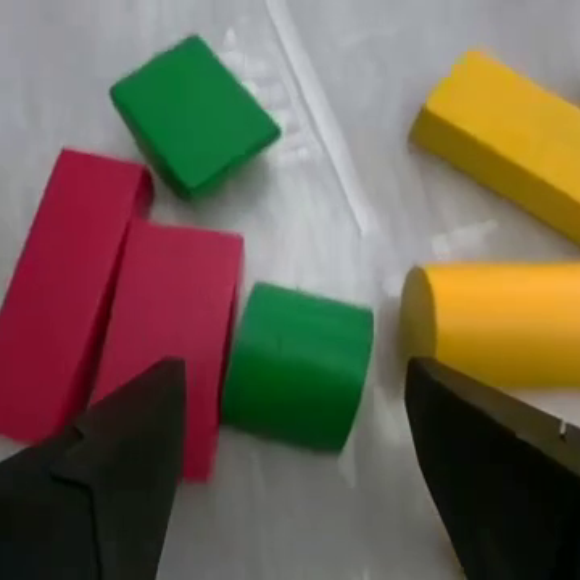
The estimated width of the green cylinder near column 297, row 363 is 0.030 m.
Width-wise, the green cube comes in at 0.031 m.
Looking at the yellow cylinder near column 567, row 323 and the green cube, what sits nearer the lens is the yellow cylinder.
The image puts the green cylinder near column 297, row 363 at a depth of 0.116 m.
